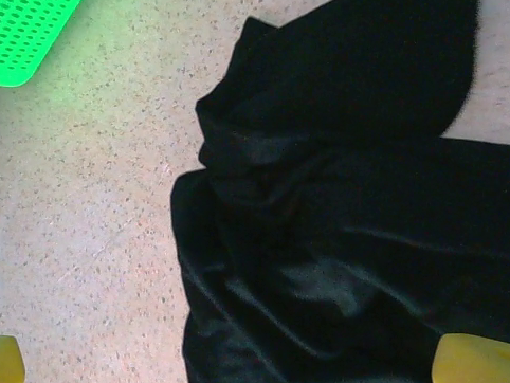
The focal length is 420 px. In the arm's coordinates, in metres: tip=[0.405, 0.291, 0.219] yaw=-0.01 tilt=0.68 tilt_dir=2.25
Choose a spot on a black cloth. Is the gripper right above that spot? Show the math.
Black cloth: pixel (347, 235)
Spot straight below the gripper: (352, 274)
Error right in the picture ≈ -0.003 m
Error up in the picture ≈ 0.021 m
Picture right, in the arm's axes = (cos(yaw), sin(yaw)) = (cos(-0.01), sin(-0.01)) = (1.000, -0.010)
Picture up, in the arm's axes = (-sin(yaw), cos(yaw)) = (0.010, 1.000)
Move = error right × picture right + error up × picture up = -0.003 × (1.000, -0.010) + 0.021 × (0.010, 1.000) = (-0.003, 0.021) m
Target = tip + move = (0.405, 0.291) + (-0.003, 0.021) = (0.402, 0.312) m
Length of the move = √((-0.003)² + 0.021²) = 0.021 m
Lined up (within 0.02 m)? 0.021 ≥ 0.02, so no
